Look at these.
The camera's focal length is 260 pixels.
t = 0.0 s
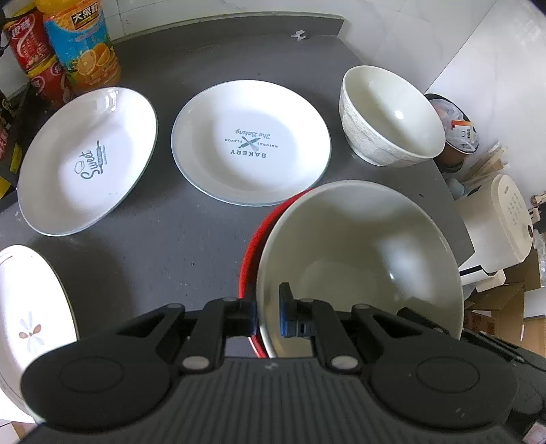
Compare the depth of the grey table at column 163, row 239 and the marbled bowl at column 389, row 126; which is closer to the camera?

The grey table

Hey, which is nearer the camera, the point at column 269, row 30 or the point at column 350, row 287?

The point at column 350, row 287

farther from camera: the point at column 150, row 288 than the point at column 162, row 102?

Nope

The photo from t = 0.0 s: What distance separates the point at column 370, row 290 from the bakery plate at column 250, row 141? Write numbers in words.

Two hundred millimetres

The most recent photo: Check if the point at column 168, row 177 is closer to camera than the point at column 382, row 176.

Yep

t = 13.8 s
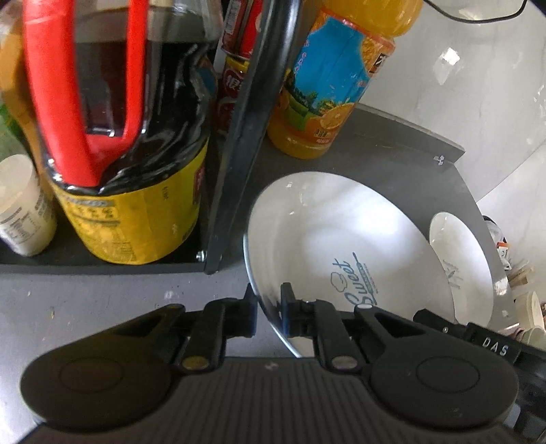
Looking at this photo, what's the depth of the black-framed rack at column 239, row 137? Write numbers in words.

Seventy-nine millimetres

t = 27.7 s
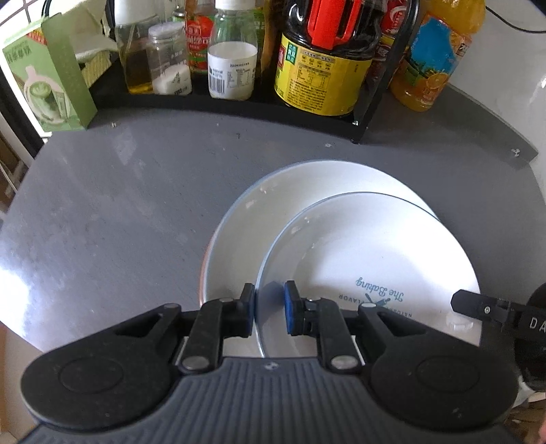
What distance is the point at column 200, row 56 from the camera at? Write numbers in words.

Two hundred forty-one millimetres

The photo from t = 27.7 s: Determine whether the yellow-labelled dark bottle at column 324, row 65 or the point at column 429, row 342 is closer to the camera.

The point at column 429, row 342

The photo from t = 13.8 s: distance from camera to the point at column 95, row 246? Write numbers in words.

One hundred twenty-three millimetres

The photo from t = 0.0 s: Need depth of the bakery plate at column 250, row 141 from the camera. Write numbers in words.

Two hundred seventy-six millimetres

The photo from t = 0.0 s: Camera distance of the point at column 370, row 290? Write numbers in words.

One hundred eighty-seven millimetres

